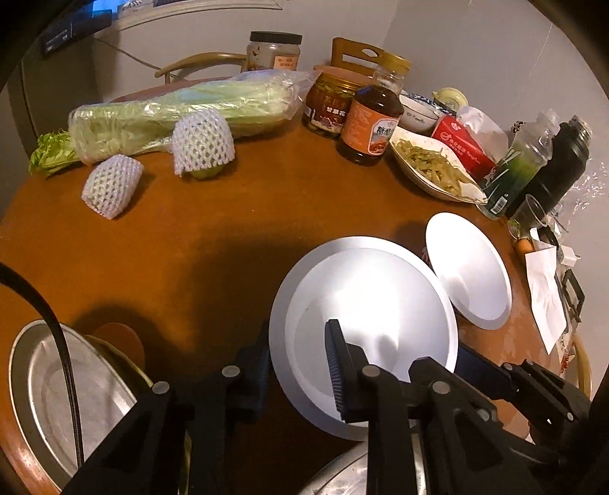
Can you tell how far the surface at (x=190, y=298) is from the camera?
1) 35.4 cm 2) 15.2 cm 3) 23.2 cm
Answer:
2) 15.2 cm
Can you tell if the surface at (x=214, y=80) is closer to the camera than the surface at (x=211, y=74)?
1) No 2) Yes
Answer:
2) Yes
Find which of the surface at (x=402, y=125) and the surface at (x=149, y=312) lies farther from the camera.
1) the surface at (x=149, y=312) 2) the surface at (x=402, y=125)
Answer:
2) the surface at (x=402, y=125)
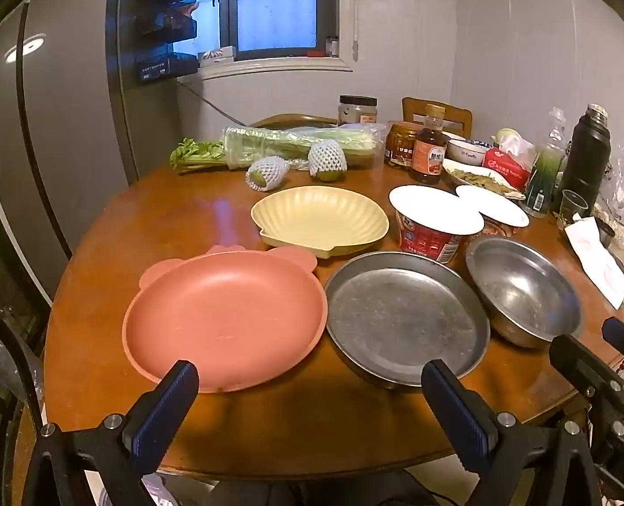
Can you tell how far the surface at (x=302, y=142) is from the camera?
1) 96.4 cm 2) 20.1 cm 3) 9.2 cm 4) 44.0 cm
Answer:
4) 44.0 cm
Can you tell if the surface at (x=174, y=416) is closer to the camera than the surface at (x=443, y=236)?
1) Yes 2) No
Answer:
1) Yes
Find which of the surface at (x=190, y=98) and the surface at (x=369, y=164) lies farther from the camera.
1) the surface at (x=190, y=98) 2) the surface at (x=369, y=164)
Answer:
1) the surface at (x=190, y=98)
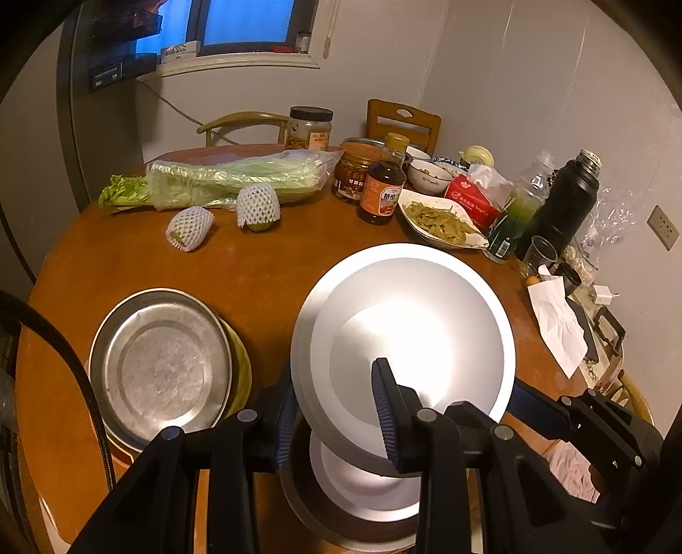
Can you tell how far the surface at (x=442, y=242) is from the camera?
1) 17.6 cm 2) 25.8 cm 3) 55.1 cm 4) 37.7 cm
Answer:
4) 37.7 cm
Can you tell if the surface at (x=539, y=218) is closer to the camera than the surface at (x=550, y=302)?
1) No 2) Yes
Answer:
1) No
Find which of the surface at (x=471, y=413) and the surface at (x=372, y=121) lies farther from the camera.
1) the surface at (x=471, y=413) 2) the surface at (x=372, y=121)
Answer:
2) the surface at (x=372, y=121)
